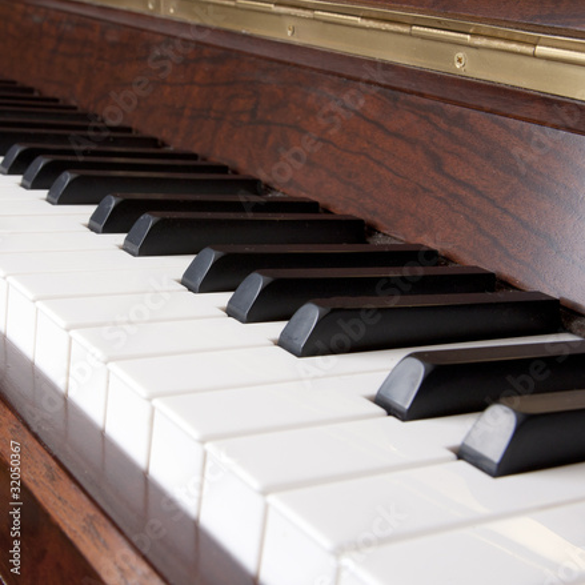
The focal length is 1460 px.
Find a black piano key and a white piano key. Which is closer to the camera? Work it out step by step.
Black piano key: at (415, 321), depth ≈ 44.0 cm
White piano key: at (231, 373), depth ≈ 39.8 cm
Comparison: 39.8 < 44.0
Answer: white piano key
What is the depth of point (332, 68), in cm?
58.8
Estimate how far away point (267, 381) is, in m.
0.394
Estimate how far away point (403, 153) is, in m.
0.546
